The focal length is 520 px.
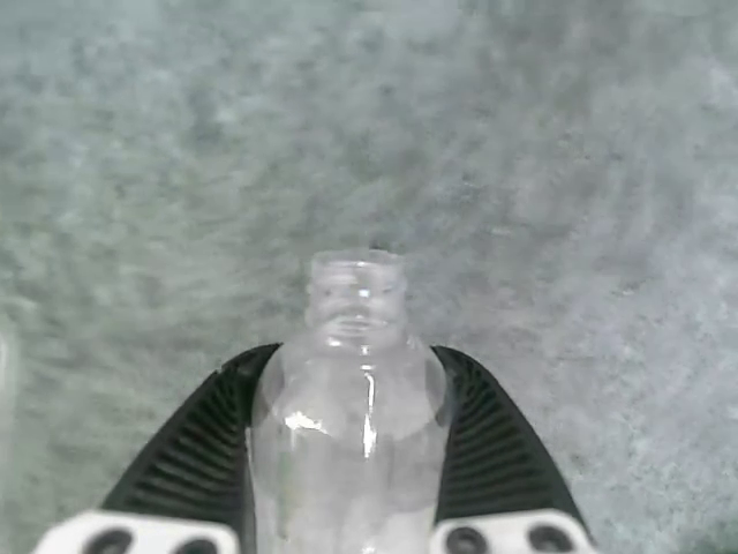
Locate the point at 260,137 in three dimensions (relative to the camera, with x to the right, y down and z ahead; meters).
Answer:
(-0.026, -0.034, 0.129)

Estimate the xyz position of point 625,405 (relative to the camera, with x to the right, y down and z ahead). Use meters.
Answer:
(0.081, 0.041, 0.164)

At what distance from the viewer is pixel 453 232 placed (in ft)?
0.465

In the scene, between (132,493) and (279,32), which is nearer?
(132,493)

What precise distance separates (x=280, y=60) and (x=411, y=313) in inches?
2.89

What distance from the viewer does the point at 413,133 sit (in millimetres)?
133

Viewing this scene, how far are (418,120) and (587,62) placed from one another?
0.045 meters

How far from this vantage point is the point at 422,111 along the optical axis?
0.132 metres

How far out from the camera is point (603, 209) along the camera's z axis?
5.70 inches

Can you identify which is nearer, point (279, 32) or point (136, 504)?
point (136, 504)

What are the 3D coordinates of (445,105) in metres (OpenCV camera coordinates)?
(0.020, -0.043, 0.132)

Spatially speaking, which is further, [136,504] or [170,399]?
[170,399]

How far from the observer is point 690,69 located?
13.6 cm

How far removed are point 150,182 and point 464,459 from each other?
0.097 m

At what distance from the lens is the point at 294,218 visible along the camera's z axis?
136 mm

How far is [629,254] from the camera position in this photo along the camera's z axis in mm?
149

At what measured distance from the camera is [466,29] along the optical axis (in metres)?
0.128

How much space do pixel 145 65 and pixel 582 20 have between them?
0.106m

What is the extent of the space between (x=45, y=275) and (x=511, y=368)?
0.424ft

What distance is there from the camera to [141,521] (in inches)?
3.00

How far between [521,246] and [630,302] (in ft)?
0.127
